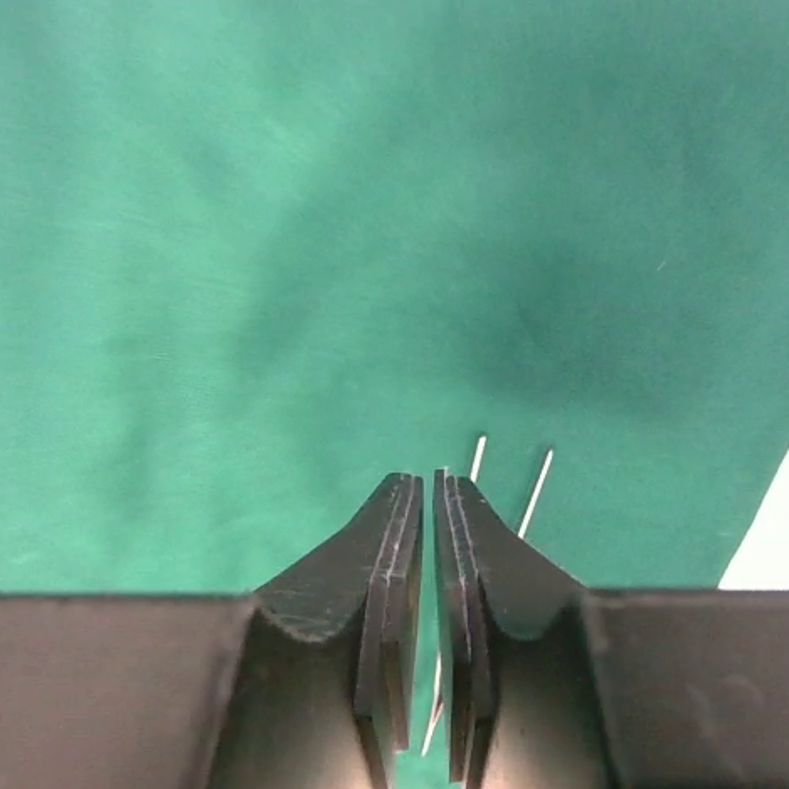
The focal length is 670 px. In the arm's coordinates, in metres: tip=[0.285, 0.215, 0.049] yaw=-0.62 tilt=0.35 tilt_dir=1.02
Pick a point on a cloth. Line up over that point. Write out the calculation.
Cloth: pixel (236, 254)
Spot straight below the gripper: (421, 395)
Offset right in the picture ≈ -0.046 m
Offset up in the picture ≈ 0.038 m
Picture right, in the arm's axes = (cos(yaw), sin(yaw)) = (cos(-0.62), sin(-0.62)) = (0.814, -0.581)
Picture up, in the arm's axes = (-sin(yaw), cos(yaw)) = (0.581, 0.814)
Move = offset right × picture right + offset up × picture up = -0.046 × (0.814, -0.581) + 0.038 × (0.581, 0.814) = (-0.015, 0.058) m
Target = tip + move = (0.285, 0.215) + (-0.015, 0.058) = (0.270, 0.273) m
Length of the move = √((-0.015)² + 0.058²) = 0.060 m
Lined up already (within 0.02 m)? 0.060 ≥ 0.02, so no
